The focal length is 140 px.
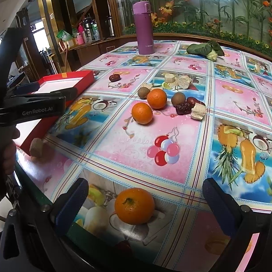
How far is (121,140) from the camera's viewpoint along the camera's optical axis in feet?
0.61

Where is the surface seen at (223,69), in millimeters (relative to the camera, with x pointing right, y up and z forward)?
(264, 210, 320)

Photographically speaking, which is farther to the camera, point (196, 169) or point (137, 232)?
point (196, 169)

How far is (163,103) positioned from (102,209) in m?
0.17

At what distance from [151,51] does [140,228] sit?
54.5cm

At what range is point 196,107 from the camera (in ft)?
0.58

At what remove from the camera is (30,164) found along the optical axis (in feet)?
0.61

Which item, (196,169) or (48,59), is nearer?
(196,169)

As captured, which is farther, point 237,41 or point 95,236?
point 237,41

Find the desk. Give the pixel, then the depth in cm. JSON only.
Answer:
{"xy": [191, 132], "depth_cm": 17.8}

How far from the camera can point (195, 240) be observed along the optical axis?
0.292ft

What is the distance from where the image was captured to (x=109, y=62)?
0.45 m

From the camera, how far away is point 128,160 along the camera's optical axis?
0.537ft

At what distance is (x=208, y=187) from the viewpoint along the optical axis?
9.0 cm

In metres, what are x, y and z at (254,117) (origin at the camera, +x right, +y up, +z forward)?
(0.215, 0.036, 0.176)

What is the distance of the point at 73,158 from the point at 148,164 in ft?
0.35

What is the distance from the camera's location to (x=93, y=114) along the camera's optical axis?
24.0 centimetres
